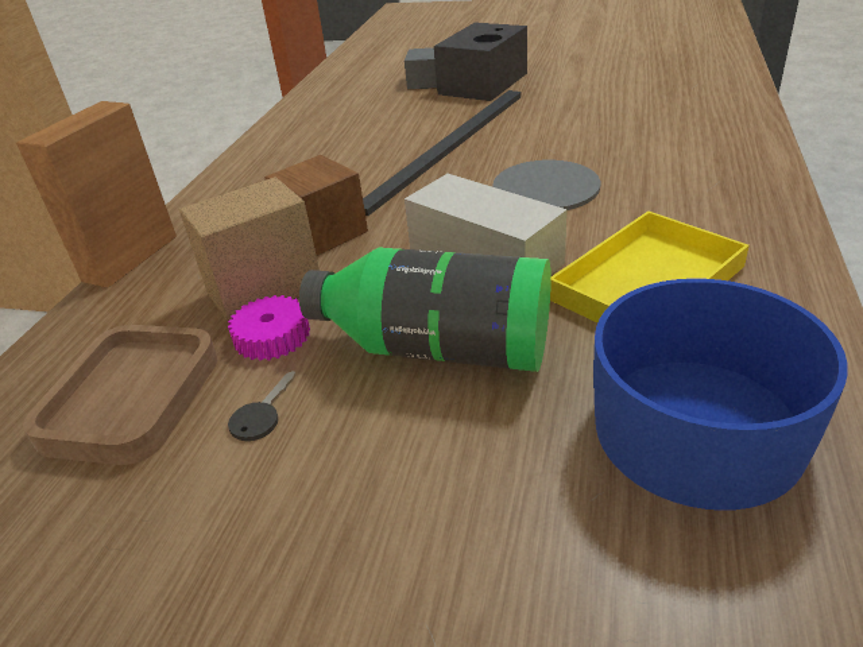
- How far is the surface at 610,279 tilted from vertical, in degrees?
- 90°
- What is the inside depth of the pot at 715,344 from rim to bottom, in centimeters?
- 5.2cm
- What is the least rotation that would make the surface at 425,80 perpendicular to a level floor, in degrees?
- 0°
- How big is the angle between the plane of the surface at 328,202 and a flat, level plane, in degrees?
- 90°
